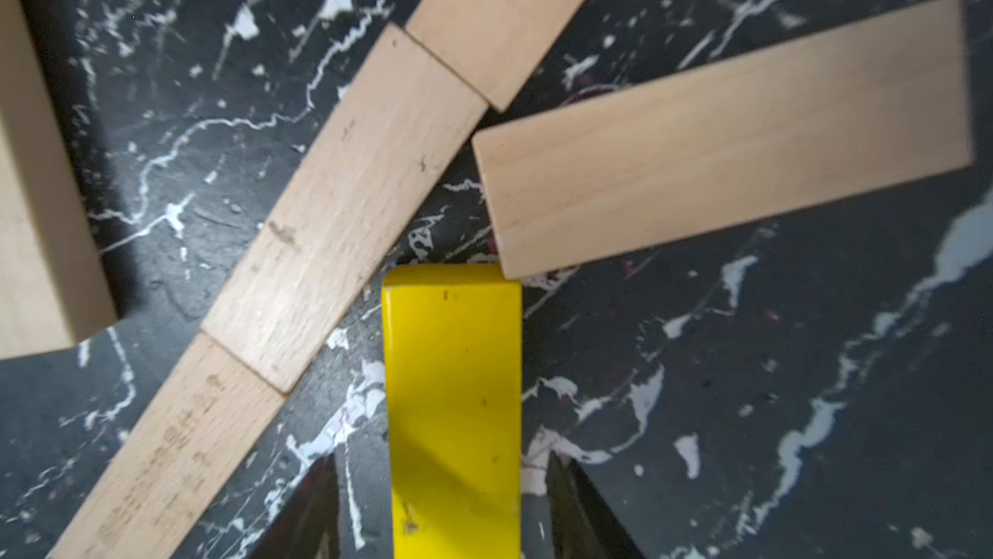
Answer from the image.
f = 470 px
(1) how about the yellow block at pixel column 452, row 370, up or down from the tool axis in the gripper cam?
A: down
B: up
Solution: B
